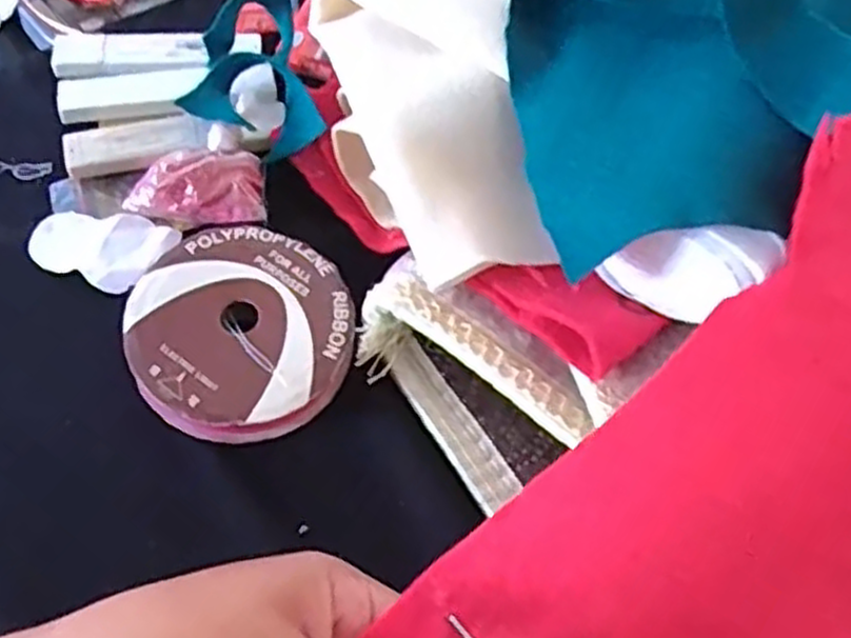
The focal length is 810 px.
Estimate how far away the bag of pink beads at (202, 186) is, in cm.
39.7
